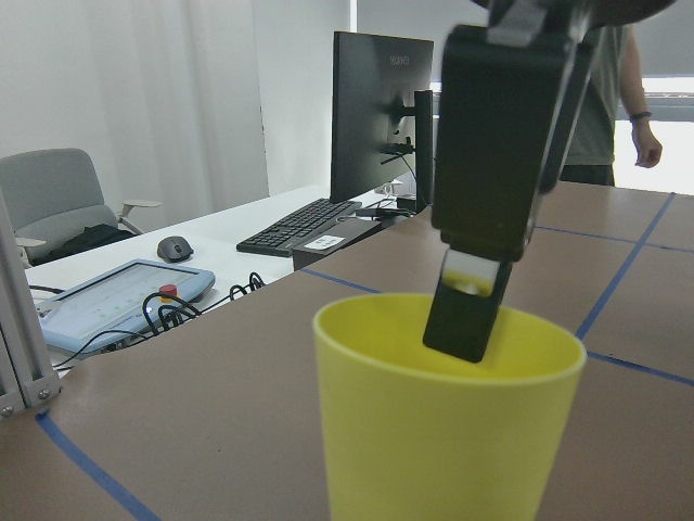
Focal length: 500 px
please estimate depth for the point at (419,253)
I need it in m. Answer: 0.82 m or so.
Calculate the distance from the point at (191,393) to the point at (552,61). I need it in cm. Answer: Roughly 45 cm.
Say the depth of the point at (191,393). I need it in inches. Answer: Somewhere near 19 in.
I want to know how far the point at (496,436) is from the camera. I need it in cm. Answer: About 14 cm from the camera.
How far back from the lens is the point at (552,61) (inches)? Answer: Estimated at 5 in.
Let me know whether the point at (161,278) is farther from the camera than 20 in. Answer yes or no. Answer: yes
